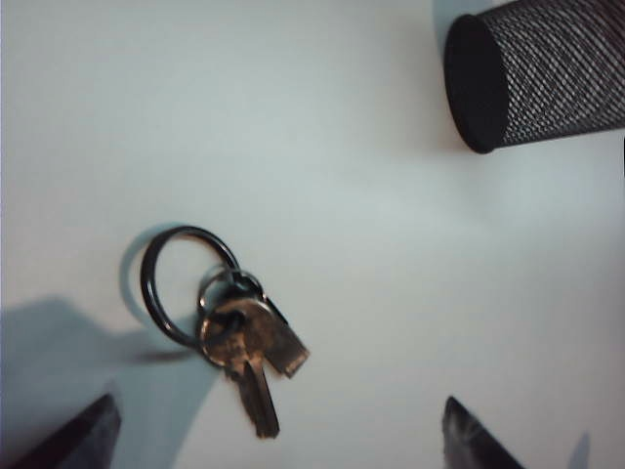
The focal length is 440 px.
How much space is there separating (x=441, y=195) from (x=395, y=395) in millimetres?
109

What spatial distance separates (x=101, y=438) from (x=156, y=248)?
1.91 inches

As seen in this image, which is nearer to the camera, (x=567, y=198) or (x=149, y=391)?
(x=149, y=391)

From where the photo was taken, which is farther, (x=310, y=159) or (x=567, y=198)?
(x=567, y=198)

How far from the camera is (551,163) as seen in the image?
384mm

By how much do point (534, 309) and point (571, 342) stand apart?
104 mm

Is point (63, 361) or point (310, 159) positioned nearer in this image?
point (63, 361)

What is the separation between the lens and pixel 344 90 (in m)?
0.19

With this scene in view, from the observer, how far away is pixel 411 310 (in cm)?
22.0

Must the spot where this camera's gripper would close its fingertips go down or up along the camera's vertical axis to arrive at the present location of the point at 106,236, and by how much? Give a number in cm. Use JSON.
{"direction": "up", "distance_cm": 3.8}

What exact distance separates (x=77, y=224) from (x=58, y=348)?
0.03m

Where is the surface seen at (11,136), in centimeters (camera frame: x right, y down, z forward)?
(-7.1, -2.3, 10.2)

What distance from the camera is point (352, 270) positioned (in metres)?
0.19

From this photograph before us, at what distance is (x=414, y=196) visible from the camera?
226 mm

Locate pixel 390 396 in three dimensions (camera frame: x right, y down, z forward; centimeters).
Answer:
(3.2, 7.4, 20.4)

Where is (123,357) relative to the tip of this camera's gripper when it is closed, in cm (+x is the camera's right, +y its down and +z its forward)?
(-4.3, -0.6, 2.3)

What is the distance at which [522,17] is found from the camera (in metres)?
0.23

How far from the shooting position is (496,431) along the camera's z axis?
11.31 inches

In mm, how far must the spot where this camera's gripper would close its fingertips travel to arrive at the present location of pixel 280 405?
66

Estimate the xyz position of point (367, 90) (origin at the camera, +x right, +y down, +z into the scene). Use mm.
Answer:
(21, -65, 200)

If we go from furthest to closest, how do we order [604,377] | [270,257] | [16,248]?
1. [604,377]
2. [270,257]
3. [16,248]

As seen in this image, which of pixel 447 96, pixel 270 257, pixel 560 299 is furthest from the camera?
pixel 560 299

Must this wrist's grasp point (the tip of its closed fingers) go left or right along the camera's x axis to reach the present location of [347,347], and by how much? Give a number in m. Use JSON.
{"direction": "right", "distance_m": 0.020}

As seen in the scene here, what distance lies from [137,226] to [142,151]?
0.02 metres

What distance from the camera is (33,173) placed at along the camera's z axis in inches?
4.14

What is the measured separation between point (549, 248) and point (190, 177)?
335mm

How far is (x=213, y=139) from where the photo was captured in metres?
0.14
